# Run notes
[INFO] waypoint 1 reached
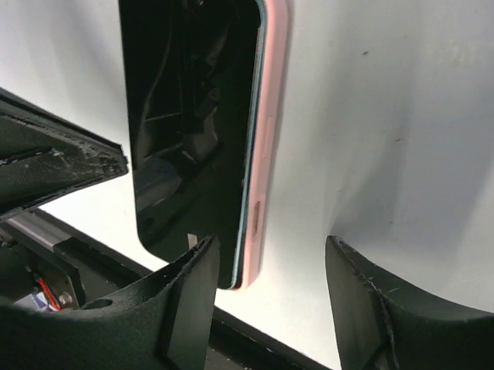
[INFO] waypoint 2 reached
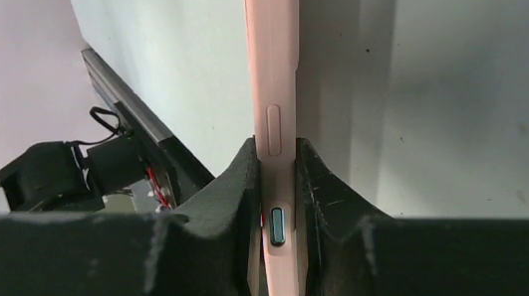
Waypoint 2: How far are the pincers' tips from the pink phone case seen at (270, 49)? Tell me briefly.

Roughly 5.5 centimetres.

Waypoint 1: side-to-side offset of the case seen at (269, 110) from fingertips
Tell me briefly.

About 0.1 centimetres left, I think.

